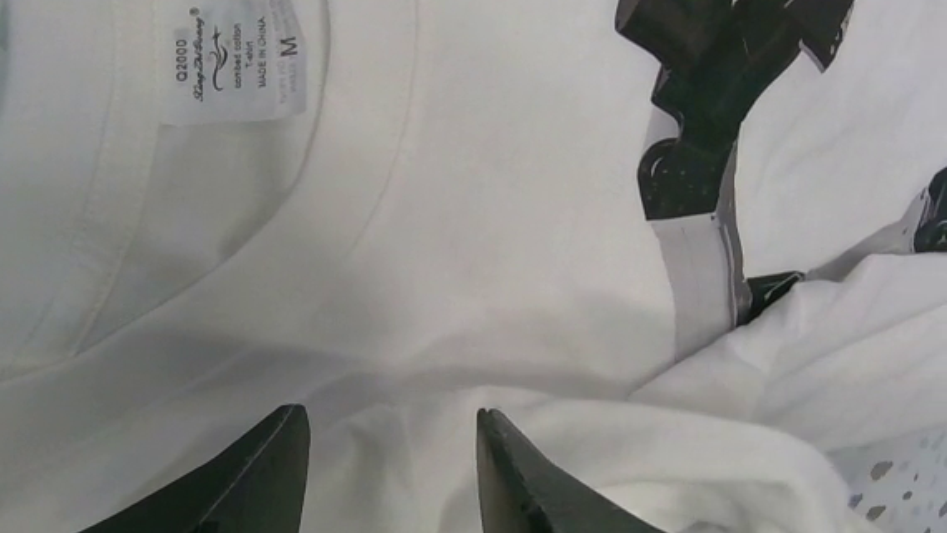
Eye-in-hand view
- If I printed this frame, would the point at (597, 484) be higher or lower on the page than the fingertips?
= Lower.
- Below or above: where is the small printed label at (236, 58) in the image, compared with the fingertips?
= Above.
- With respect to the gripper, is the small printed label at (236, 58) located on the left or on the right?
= left
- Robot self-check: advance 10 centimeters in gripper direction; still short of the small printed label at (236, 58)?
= No.
